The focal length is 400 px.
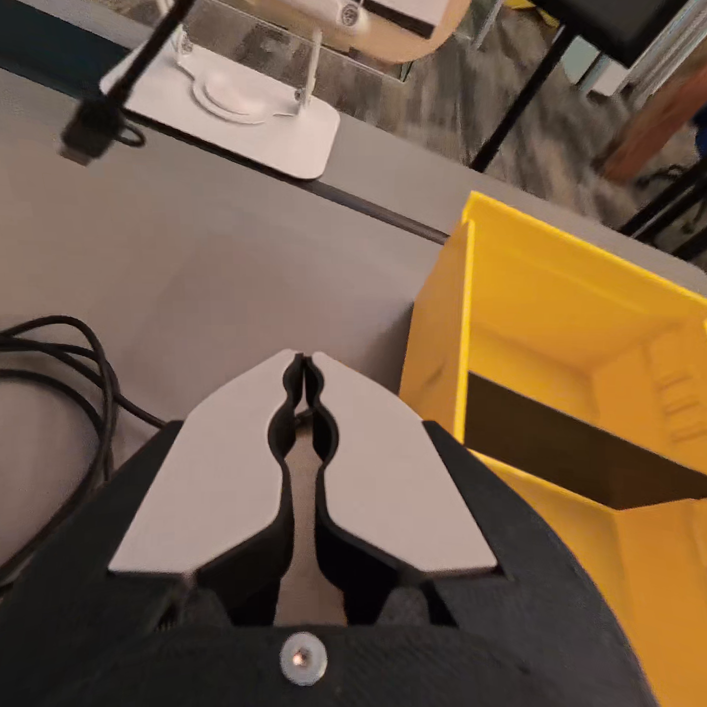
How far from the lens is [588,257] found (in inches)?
12.68

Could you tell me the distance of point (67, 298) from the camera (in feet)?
0.82

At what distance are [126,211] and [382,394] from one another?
30.2 cm

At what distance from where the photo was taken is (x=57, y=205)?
0.937ft

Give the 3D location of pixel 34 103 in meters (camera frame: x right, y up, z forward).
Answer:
(-0.278, 0.214, 0.331)

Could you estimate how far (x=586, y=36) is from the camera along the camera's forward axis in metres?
0.74

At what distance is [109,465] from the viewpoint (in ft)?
0.64

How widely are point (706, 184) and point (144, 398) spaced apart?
2.04m

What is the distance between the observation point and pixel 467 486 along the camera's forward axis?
0.08 meters

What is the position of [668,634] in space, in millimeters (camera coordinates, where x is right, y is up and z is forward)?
(190, -174, 260)

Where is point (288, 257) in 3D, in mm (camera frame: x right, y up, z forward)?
(-60, 80, 347)

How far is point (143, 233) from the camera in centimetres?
30.3

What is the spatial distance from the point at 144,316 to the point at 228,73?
0.35 metres

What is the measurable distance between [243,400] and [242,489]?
2.9 cm

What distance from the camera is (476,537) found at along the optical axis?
70mm

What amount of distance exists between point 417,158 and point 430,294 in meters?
0.28

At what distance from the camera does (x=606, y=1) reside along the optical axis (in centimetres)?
70.9

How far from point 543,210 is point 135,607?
0.62m
